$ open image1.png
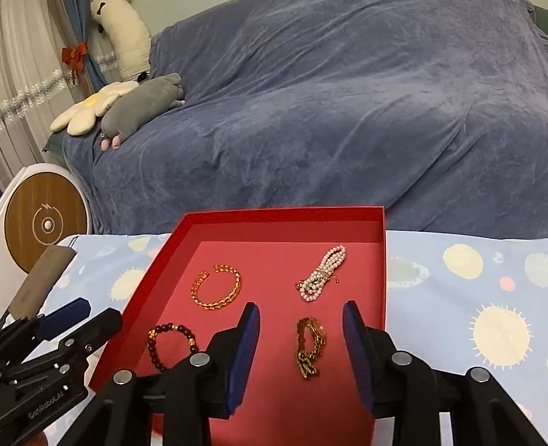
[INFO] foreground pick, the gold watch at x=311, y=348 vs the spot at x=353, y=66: the gold watch at x=311, y=348
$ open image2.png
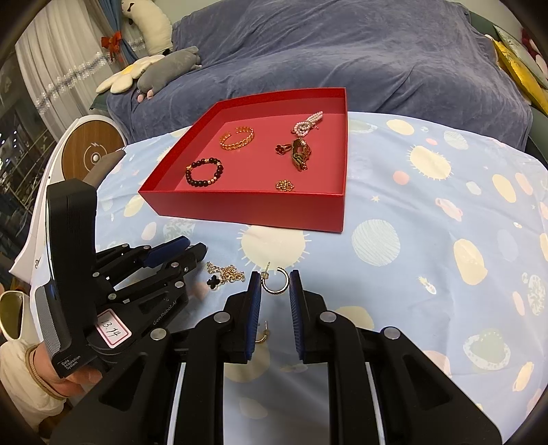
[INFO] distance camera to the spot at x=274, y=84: 663 mm
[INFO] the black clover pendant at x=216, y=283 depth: 185 mm
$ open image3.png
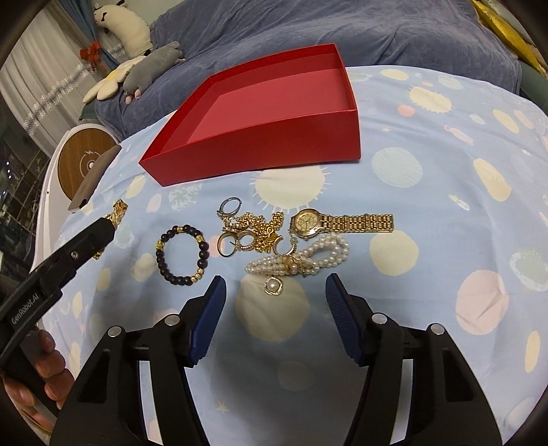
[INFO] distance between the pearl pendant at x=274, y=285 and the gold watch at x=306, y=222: 51 mm
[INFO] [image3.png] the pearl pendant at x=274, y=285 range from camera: 137 mm
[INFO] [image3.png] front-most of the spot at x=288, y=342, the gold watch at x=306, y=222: the spot at x=288, y=342
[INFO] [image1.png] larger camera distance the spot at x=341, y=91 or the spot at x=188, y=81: the spot at x=188, y=81
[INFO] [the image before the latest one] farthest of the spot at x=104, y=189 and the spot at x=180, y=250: the spot at x=104, y=189
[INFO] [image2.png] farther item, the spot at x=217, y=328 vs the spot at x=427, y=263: the spot at x=427, y=263
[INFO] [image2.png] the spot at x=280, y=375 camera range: 127 mm
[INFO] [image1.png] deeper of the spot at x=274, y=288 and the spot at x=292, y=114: the spot at x=292, y=114
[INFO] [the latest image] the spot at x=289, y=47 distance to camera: 556 mm
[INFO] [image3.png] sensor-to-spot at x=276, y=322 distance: 125 mm
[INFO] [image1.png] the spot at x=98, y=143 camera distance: 1015 mm
